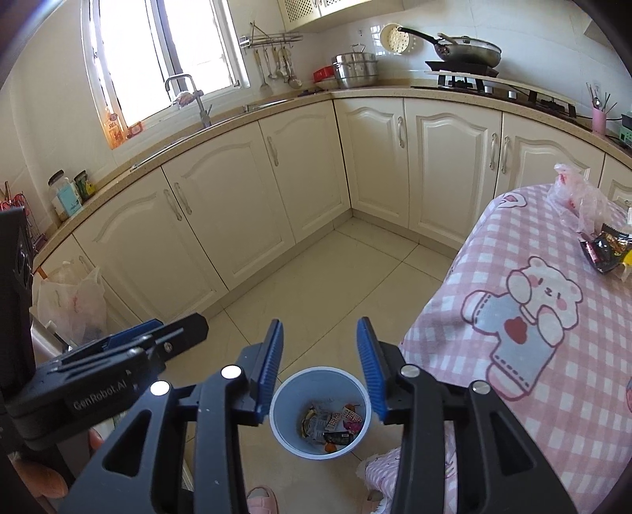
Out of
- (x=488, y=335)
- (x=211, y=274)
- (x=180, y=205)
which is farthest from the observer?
(x=211, y=274)

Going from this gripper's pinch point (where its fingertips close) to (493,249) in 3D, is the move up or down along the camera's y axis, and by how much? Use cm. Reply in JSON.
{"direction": "up", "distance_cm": 5.0}

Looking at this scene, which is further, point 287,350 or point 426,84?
point 426,84

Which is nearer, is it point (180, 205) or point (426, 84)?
point (180, 205)

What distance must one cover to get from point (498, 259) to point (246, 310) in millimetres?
1113

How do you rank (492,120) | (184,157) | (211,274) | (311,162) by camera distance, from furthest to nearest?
(311,162), (211,274), (184,157), (492,120)

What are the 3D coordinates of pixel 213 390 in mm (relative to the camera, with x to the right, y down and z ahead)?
(-34, 41, 67)

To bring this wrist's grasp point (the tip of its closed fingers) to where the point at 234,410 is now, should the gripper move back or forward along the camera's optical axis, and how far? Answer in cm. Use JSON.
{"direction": "back", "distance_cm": 6.5}

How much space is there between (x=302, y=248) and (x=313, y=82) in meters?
1.268

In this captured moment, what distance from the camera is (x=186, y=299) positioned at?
986 mm

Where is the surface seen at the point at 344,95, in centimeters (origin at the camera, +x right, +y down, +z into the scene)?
(12.4, -81.1, 96.0)

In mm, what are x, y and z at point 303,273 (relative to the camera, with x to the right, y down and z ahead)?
(-73, 43, 1239)

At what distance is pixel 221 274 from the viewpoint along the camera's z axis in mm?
1067

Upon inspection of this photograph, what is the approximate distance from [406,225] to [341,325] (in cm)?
63.2

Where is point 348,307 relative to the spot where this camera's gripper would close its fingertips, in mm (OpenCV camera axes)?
(130, 150, 905)

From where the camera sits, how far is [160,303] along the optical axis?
902 mm

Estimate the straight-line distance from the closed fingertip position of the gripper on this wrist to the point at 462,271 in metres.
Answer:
0.134

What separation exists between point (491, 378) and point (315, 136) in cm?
118.8

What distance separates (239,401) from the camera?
0.068m

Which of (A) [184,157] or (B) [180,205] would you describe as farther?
(B) [180,205]

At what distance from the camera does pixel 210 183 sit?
0.850m

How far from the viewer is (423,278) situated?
3.476ft

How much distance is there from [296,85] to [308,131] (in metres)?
0.725

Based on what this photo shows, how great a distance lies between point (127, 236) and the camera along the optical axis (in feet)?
2.298

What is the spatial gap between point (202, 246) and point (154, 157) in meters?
0.429

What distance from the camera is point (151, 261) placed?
809 mm

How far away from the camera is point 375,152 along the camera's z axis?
1.067 meters
